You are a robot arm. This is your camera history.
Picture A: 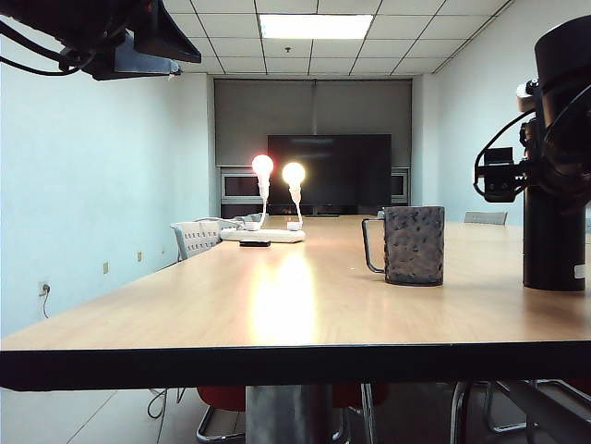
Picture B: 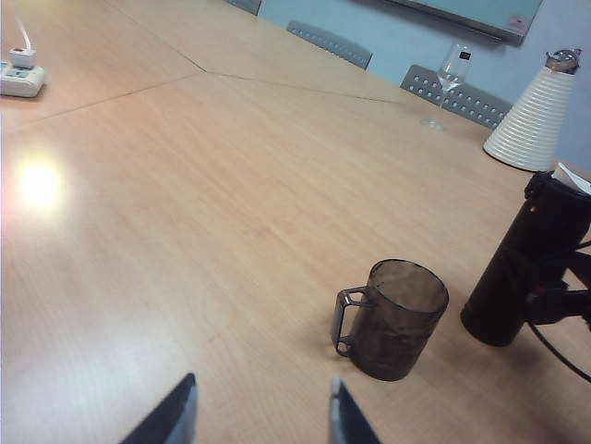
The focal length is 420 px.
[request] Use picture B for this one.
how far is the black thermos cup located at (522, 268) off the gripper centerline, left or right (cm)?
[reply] Right 23.5 cm.
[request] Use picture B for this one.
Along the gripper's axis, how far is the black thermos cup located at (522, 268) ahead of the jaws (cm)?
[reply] 21.7 cm.
